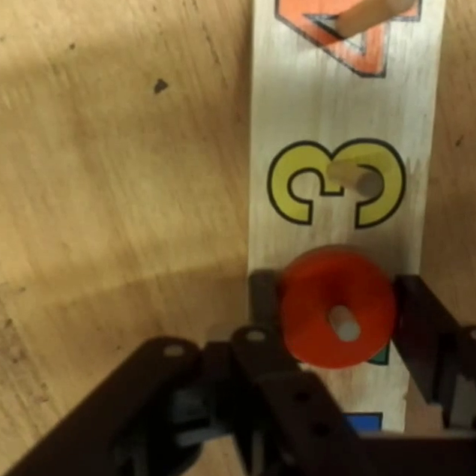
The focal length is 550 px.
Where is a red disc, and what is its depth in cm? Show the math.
Location: (336, 276)
Edge pixels: (337, 246), (337, 369)
Apparent size = 369 - 246 = 123 px
Real size ≈ 3.7 cm
Distance from the camera = focal length × real size / apparent size = 550 × 3.7 / 123 = 16.5 cm
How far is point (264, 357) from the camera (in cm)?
11.7
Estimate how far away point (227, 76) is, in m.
0.17
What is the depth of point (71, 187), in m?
0.17
